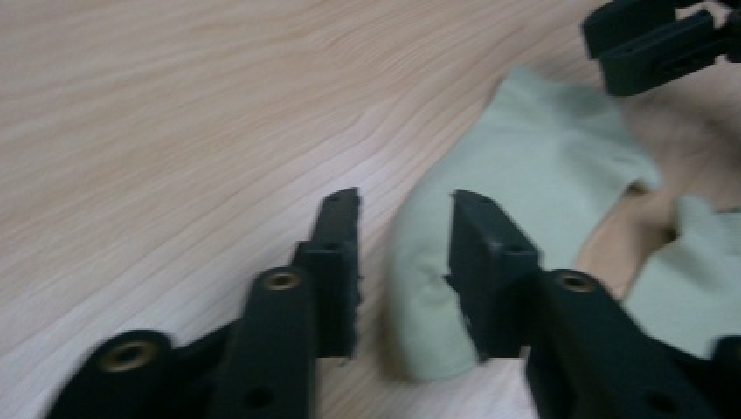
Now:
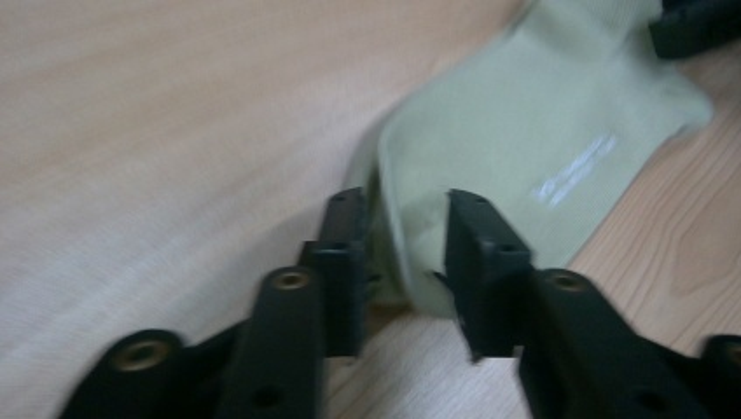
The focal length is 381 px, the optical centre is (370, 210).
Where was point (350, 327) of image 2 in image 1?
on the gripper
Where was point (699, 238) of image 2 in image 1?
[614, 243]
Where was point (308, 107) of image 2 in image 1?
[248, 156]
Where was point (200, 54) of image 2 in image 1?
[152, 119]
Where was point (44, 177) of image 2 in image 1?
[4, 231]
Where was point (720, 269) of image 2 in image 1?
[635, 270]
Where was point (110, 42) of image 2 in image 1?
[73, 115]
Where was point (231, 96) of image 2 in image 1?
[179, 152]
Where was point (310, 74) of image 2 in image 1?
[250, 128]
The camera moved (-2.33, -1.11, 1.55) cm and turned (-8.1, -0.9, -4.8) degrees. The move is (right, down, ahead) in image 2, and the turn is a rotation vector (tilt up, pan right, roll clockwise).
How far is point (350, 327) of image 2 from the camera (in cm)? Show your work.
In image 1: it moves with the camera, so can't triangulate
Depth ≈ 7.7 cm
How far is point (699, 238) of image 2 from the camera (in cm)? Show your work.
In image 1: (614, 243)
Lens distortion: small
Corrected for the turn = (614, 243) rotated by (8.1, 0.9, 4.8) degrees = (620, 210)
Shift in x = 620 - 699 = -79 px
Pixels from centre = 620 - 370 = 250 px
Depth = (focal length × move right - pixels from centre × move ahead) / shift = (381 × (-2.33) - 250 × 1.55) / (-79) = (-887.73 - 387.5) / (-79) = -1275.23 / (-79) = 16.1 cm
